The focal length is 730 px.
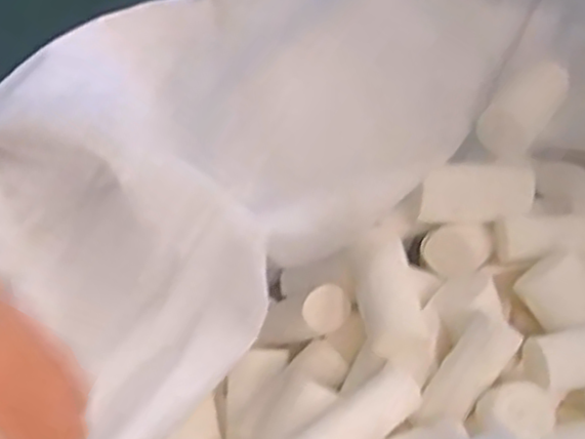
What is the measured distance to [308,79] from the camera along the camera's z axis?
0.695 metres

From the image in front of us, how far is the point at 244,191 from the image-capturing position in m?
0.597

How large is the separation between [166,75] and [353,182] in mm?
194

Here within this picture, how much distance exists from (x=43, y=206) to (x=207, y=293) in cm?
13.4

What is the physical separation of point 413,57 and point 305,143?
160 mm

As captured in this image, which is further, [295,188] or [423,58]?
[423,58]

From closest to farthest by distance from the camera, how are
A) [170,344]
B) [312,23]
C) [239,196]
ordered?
[170,344] < [239,196] < [312,23]

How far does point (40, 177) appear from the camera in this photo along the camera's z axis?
0.537 metres

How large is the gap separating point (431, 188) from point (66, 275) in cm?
35.8

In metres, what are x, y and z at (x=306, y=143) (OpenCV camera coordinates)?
(0.013, -0.069, 0.662)

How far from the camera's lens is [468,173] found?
2.383 ft

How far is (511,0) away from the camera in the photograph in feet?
2.751

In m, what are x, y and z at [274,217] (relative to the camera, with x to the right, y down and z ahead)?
(-0.015, -0.001, 0.598)

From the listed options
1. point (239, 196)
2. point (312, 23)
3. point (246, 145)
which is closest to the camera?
point (239, 196)

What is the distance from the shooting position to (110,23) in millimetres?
664

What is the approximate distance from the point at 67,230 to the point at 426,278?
350 millimetres

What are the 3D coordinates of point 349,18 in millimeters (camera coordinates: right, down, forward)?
(57, -198, 721)

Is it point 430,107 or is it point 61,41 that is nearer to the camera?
point 61,41

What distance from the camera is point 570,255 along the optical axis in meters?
0.691

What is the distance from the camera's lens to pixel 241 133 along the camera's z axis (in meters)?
0.653

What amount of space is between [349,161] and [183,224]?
0.613 feet

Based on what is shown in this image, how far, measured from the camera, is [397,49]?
28.56 inches

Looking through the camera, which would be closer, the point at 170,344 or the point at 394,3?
the point at 170,344
